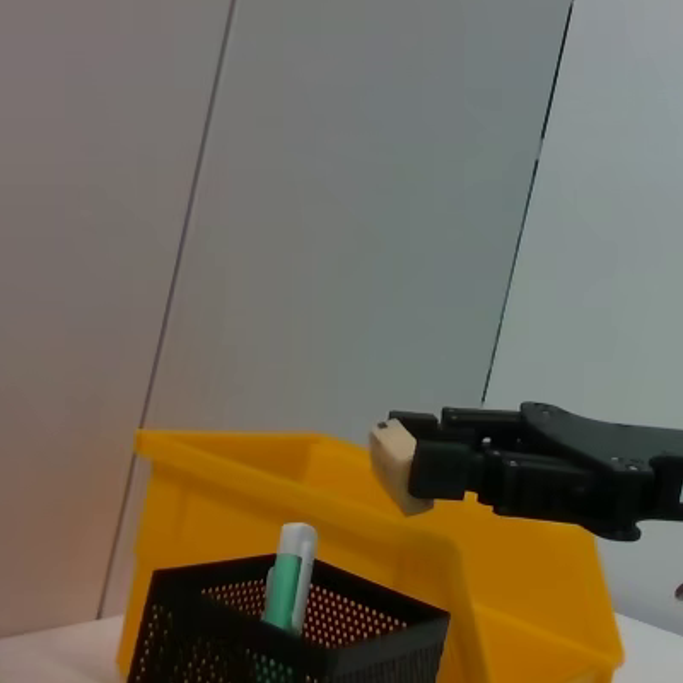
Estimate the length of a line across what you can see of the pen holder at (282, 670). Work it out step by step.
Actual size: about 9.7 cm
Edges: (135, 649), (441, 649)
Size in pixels = 441 - 135 = 306 px
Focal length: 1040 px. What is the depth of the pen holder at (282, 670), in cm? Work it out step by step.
Depth = focal length * actual size / size in pixels = 1040 * 9.7 / 306 = 33.0 cm
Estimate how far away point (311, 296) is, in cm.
69.4
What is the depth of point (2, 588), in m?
0.52
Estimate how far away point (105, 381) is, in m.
0.55
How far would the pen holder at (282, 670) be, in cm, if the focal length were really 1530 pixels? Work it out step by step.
Depth = focal length * actual size / size in pixels = 1530 * 9.7 / 306 = 48.5 cm
